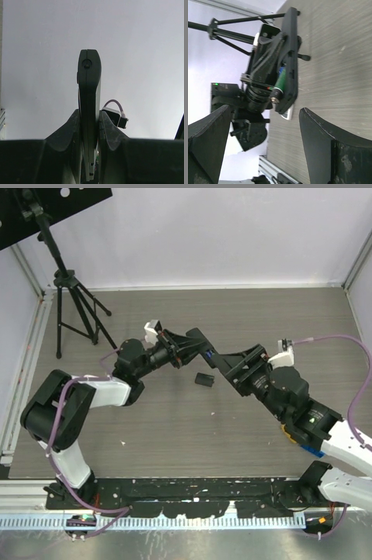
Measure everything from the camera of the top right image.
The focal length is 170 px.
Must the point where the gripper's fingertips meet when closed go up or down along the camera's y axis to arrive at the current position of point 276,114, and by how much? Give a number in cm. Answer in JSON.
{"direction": "down", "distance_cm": 7.9}

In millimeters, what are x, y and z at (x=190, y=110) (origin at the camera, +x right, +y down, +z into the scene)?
(-391, 80, 697)

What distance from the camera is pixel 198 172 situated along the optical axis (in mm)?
80

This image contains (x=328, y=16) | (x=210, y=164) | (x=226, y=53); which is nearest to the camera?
(x=210, y=164)

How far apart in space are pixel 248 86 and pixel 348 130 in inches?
9.74

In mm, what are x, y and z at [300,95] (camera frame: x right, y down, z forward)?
(68, 11, 567)

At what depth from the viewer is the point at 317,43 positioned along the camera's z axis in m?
0.515

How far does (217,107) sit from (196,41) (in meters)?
0.571

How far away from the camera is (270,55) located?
0.207 m

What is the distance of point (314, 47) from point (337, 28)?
0.098 m

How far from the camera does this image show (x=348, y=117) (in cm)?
38.8

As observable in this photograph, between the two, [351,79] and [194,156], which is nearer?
[194,156]

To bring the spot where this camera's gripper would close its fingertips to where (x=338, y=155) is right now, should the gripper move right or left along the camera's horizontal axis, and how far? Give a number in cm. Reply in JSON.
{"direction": "right", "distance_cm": 3.9}

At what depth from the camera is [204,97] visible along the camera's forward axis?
72.6cm

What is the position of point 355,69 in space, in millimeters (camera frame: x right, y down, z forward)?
(169, -50, 385)

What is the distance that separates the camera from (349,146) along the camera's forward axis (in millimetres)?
66

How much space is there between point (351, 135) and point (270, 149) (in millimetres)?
694

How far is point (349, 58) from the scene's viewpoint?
1.317ft

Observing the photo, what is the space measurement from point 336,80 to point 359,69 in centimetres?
6.7

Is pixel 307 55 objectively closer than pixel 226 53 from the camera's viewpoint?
Yes

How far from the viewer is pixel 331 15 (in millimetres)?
474

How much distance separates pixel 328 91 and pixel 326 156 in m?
0.384

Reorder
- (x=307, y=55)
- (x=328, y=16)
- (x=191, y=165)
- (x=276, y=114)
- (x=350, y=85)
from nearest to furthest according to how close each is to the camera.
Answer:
1. (x=191, y=165)
2. (x=350, y=85)
3. (x=328, y=16)
4. (x=307, y=55)
5. (x=276, y=114)

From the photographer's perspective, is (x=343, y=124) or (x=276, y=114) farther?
(x=276, y=114)

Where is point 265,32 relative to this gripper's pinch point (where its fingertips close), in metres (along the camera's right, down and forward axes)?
(-0.015, -0.134, 0.174)

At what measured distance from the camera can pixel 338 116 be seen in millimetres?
414

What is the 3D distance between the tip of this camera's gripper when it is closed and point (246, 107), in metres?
0.194
